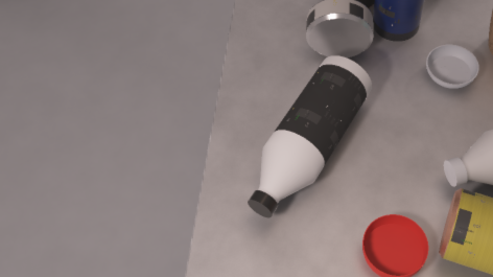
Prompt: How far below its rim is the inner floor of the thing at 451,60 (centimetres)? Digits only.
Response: 1.4

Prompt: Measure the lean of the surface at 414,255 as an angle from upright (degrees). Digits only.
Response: 90

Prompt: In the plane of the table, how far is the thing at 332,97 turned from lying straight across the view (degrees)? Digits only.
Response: 58

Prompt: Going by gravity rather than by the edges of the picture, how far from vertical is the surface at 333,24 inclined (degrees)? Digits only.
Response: 0

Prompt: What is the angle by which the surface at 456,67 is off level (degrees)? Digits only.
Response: 0

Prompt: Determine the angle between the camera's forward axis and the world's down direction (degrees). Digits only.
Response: 33

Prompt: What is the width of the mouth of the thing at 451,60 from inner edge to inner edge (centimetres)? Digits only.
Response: 6.3

